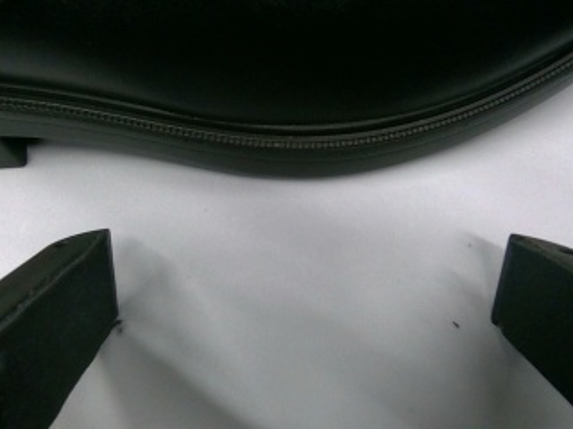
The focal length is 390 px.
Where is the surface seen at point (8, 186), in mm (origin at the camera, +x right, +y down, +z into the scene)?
(-109, -11, 145)

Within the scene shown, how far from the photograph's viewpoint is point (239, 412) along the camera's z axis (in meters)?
0.12

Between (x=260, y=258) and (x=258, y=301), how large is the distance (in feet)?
0.05

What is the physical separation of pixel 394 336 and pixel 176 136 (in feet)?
0.33

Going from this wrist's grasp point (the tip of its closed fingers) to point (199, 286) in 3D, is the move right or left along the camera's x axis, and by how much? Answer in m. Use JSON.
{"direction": "left", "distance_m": 0.033}

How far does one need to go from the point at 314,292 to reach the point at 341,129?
57 millimetres

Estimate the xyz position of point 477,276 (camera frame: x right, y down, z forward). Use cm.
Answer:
(6.9, 2.3, 14.6)

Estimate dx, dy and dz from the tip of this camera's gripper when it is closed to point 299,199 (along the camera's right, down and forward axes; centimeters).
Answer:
(0.3, -1.2, 4.0)

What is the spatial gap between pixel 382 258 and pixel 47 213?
5.01 inches

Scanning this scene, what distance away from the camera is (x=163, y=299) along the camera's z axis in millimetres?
134

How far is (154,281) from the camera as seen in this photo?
0.445 feet

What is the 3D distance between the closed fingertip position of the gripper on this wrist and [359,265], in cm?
4.1

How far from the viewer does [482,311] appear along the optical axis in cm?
13.9

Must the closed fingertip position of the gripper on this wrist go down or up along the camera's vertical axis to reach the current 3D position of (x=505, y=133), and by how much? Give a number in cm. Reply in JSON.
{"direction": "up", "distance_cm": 4.1}

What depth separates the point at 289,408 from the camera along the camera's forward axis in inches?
4.92

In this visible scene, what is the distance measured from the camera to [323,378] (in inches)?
5.08

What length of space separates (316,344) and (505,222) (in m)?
0.09

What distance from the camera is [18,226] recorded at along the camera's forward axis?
0.459 feet

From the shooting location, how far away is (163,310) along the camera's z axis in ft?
0.44

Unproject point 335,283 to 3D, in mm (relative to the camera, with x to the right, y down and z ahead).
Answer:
(17, 25, 140)

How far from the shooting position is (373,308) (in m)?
0.14

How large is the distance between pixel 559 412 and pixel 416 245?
0.06 metres
